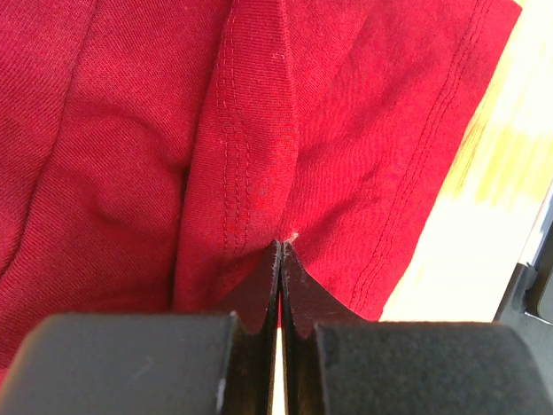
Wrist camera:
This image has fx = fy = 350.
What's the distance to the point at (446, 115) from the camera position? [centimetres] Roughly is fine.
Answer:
~17 centimetres
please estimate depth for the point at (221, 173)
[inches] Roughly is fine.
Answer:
~5 inches
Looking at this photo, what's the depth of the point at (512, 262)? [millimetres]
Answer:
~192 millimetres
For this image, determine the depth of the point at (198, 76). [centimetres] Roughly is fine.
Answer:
~12 centimetres
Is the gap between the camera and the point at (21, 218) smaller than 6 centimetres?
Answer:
no
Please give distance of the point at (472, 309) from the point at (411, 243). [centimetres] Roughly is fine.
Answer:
~6 centimetres
